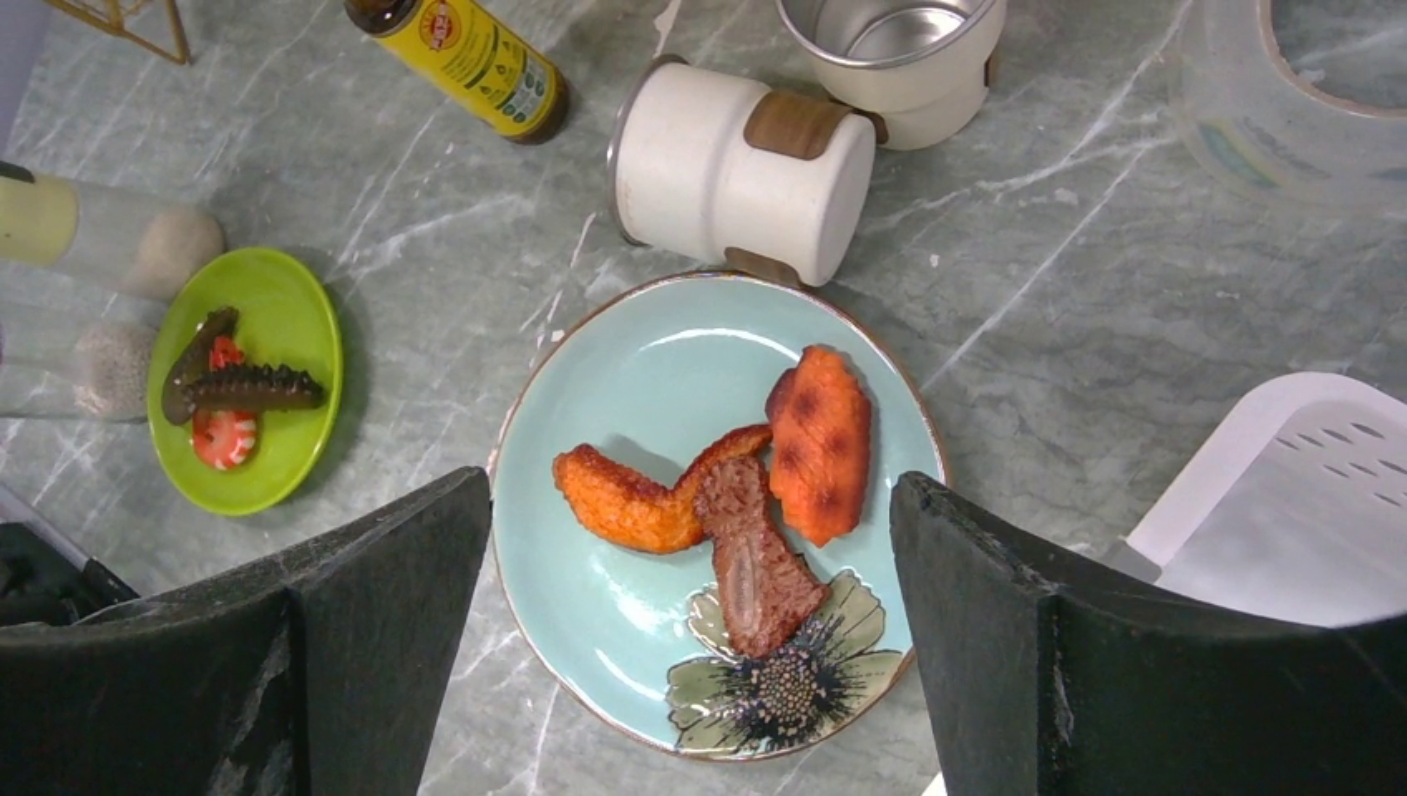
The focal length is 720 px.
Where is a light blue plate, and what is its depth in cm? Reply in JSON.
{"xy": [661, 373], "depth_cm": 32.0}
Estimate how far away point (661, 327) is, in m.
0.318
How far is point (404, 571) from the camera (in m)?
0.110
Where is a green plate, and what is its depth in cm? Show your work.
Position in the image: (256, 281)
Edges: (245, 249), (245, 514)
Size in the image = 514 - 249 = 265 px
Actual size ≈ 15.1 cm
Depth = focal length × actual size / size in the image = 720 × 15.1 / 265 = 41.0 cm
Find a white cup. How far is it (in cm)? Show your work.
Position in the image: (740, 161)
Edges: (709, 262), (763, 84)
Size in the image = √((763 - 709)² + (262 - 84)²) = 186 px
Actual size ≈ 6.8 cm
Depth = focal length × actual size / size in the image = 720 × 6.8 / 186 = 26.3 cm
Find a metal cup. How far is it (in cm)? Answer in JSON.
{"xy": [929, 87], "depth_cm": 24.6}
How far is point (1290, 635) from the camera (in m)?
0.045
